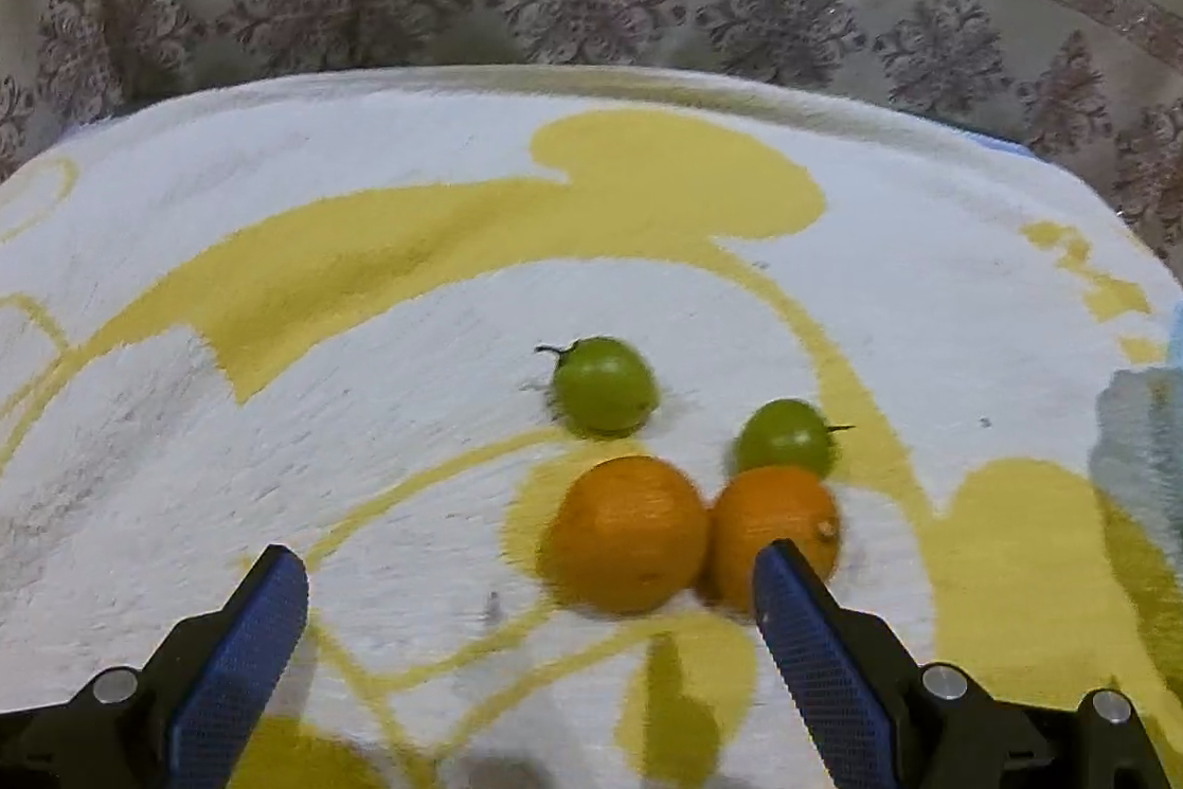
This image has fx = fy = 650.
Q: Any idea how wide the green tomato at (603,384) is? A rough figure will do.
A: 0.03m
Q: What distance separates the green tomato at (603,384) from the camera? A rough figure will do.
A: 0.19m
